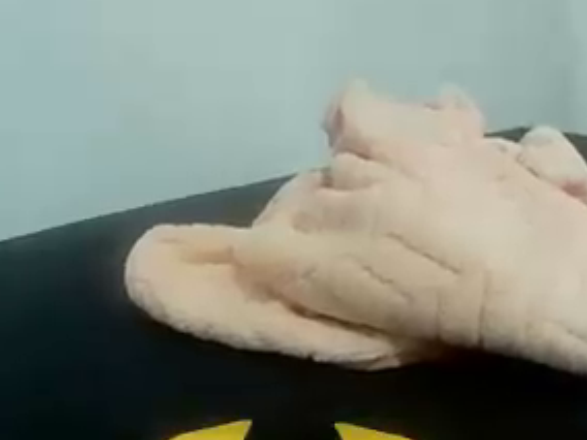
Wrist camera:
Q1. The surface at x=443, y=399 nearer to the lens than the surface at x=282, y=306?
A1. yes

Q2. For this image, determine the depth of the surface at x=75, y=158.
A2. about 42.5 cm

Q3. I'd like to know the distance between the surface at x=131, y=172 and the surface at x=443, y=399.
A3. about 41.5 cm

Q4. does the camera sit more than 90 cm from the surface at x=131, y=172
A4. no

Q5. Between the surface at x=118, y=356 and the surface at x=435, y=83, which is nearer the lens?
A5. the surface at x=118, y=356

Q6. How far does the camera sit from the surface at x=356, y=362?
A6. about 14.6 cm

